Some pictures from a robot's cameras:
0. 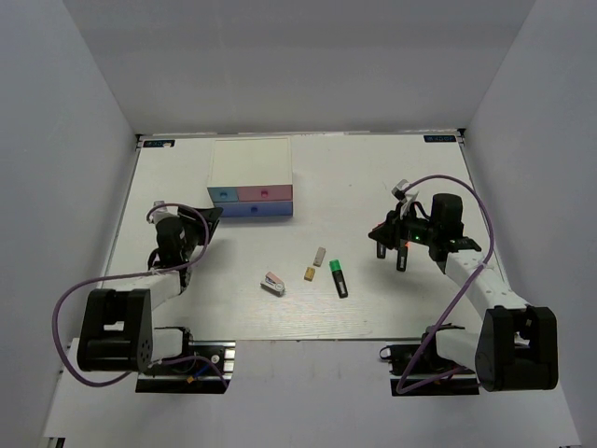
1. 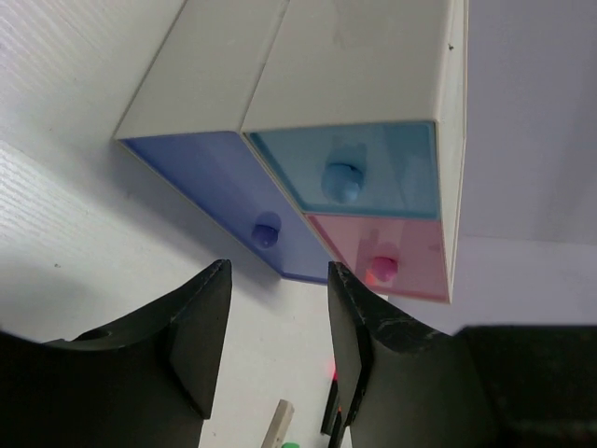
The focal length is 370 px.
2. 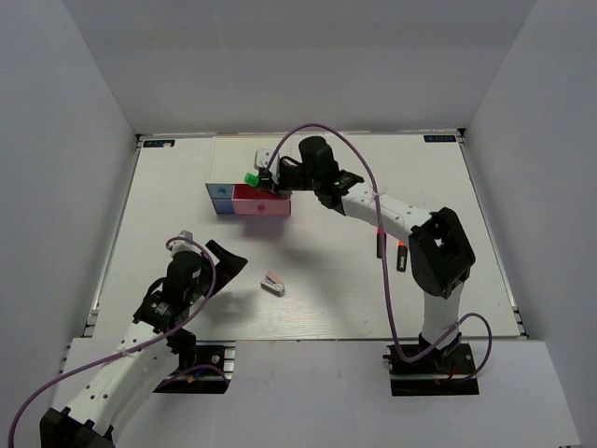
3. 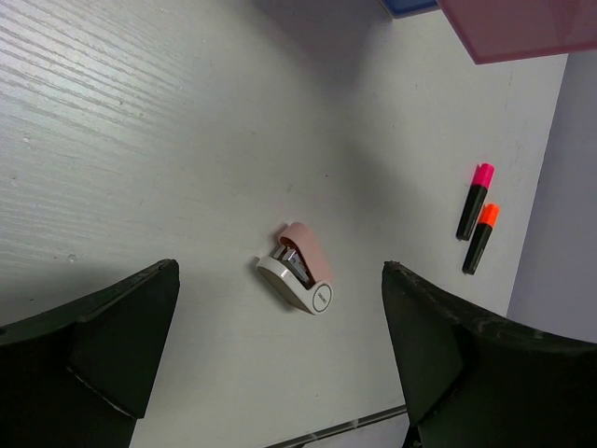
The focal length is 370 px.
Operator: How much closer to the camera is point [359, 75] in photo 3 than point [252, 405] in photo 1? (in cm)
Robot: 4.6 cm
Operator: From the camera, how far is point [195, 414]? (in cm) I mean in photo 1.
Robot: ~9.9 cm
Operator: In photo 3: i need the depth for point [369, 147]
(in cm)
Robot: ~31.8 cm
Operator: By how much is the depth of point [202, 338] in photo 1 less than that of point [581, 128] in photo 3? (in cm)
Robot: 61.8 cm
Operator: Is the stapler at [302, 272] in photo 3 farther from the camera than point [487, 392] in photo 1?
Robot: yes
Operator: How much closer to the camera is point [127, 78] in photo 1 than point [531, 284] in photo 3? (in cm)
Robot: 52.6 cm
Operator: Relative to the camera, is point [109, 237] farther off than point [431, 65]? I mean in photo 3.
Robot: no
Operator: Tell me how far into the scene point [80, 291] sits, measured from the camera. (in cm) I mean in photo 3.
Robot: ~17.8 cm
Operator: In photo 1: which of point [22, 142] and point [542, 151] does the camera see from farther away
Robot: point [542, 151]
